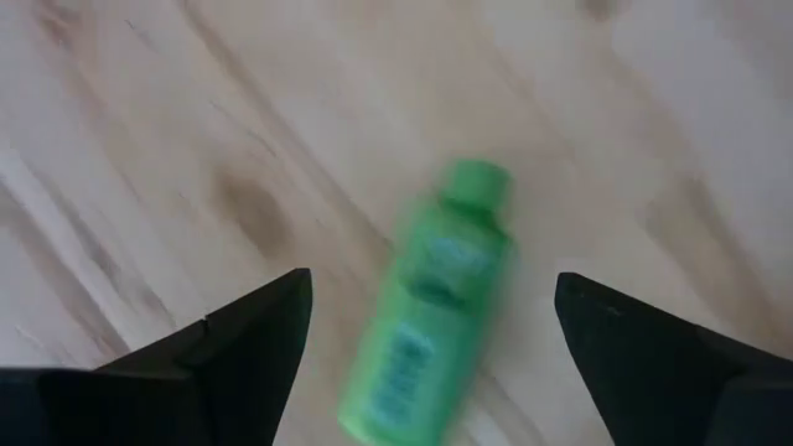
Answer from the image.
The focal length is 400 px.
Tell me how the hand must move, in its own frame, to be at the green bottle at x=414, y=366. Use inches. Digits only. Count left and down and forward as positive.
(+0.2, +1.1, +0.3)
